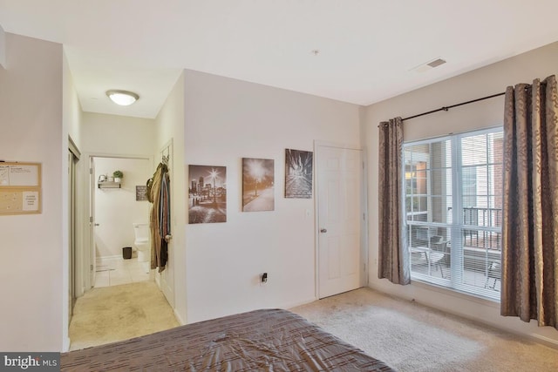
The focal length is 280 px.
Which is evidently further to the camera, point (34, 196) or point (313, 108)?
point (313, 108)

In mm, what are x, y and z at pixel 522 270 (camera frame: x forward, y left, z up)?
(2541, -2179, -756)

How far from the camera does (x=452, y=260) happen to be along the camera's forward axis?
329 centimetres

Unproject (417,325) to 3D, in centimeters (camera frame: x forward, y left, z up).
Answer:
(296, -144, -145)

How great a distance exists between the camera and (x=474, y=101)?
3.03m

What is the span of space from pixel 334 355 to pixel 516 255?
7.76 feet

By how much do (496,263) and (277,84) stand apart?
3049mm

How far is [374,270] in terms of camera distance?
4148 millimetres

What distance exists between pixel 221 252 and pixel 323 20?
2352mm

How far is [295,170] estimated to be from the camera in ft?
11.8

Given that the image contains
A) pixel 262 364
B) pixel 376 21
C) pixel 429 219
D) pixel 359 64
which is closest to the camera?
pixel 262 364

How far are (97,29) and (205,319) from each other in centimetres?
277

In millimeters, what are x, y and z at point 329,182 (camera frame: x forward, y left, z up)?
(3910, -690, 48)

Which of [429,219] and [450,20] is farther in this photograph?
[429,219]

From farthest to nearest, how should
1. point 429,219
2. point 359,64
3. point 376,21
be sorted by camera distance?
point 429,219 > point 359,64 > point 376,21

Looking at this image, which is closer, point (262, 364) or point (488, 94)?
point (262, 364)

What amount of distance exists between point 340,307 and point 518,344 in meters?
1.67

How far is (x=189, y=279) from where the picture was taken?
2855 millimetres

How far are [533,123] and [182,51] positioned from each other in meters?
3.17

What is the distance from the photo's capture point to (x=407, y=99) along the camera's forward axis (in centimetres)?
375

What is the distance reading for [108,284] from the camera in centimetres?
445

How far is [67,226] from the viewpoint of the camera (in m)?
2.60

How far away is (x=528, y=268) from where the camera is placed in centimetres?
251
